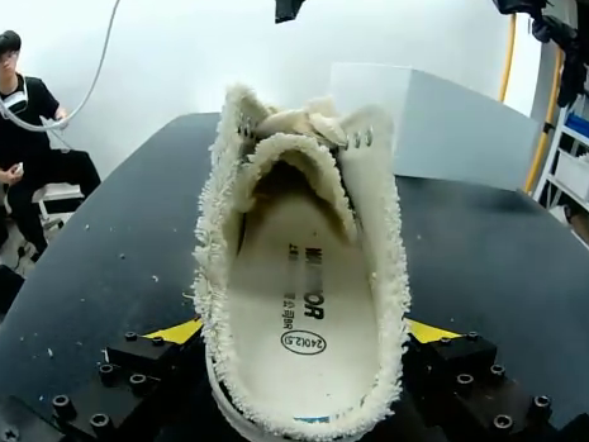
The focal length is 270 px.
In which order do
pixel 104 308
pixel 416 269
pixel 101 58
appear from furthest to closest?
pixel 101 58 > pixel 416 269 > pixel 104 308

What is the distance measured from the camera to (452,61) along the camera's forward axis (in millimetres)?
1235

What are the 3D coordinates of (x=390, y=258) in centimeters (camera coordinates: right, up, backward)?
(3.5, -1.4, -9.2)

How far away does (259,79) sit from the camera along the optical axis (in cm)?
129.2

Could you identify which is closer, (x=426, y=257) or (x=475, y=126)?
(x=426, y=257)

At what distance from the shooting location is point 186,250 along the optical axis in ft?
0.558

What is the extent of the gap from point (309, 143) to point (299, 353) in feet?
0.289

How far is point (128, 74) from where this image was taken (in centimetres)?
113.4

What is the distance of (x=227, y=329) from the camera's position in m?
0.078

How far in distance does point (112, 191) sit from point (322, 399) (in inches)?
10.69

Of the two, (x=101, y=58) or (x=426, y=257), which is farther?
(x=101, y=58)

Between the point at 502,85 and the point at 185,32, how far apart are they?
166.8 centimetres

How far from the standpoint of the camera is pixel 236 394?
0.062 metres

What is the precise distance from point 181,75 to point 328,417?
61.25 inches

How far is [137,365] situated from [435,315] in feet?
0.502

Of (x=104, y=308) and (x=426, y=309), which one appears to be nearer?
(x=104, y=308)

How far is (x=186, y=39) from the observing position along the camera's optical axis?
3.611 feet

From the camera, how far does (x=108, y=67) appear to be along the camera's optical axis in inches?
42.53

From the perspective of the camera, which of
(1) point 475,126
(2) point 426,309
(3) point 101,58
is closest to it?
(2) point 426,309

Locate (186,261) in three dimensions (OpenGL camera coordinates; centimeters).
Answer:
(-6.9, -2.6, -16.1)

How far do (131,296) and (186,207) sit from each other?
10.4 cm

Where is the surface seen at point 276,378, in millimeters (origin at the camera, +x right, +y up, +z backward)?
(-6, -52, -78)

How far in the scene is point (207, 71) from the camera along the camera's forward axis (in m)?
1.220
